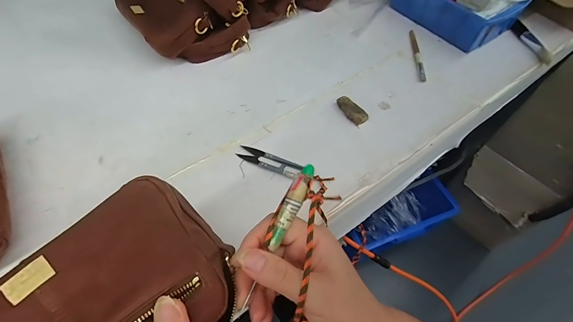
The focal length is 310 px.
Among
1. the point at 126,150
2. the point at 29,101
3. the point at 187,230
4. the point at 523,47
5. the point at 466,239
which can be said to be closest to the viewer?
the point at 187,230

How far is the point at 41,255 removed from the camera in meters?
0.19

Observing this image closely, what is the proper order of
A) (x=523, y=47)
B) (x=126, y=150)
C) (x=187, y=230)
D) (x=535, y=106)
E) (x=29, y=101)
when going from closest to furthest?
1. (x=187, y=230)
2. (x=126, y=150)
3. (x=29, y=101)
4. (x=523, y=47)
5. (x=535, y=106)

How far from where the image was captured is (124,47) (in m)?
0.51

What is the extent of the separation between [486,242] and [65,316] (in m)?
1.31

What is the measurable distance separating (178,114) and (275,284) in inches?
12.07

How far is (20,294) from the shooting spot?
184 millimetres

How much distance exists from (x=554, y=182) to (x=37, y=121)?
108.6 centimetres

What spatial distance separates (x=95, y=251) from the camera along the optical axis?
0.641ft

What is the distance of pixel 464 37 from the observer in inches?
20.62

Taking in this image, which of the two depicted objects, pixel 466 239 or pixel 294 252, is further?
pixel 466 239

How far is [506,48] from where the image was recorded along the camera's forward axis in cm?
55.7

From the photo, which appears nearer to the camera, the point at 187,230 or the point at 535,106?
the point at 187,230

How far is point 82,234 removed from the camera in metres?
0.20

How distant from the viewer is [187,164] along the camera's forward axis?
1.299 ft

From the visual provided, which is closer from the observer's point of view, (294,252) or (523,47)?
(294,252)

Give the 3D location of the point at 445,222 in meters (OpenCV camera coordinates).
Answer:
(0.619, 0.242, 1.226)

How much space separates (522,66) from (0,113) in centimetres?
81.6

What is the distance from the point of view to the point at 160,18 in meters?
0.50

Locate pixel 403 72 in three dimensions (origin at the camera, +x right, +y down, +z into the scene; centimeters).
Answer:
(18.9, -14.3, 50.9)

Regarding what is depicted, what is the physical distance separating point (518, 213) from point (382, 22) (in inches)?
28.02

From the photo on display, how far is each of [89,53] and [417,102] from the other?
52.8 centimetres

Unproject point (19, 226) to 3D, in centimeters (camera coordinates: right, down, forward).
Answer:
(-29.6, 7.3, 34.9)
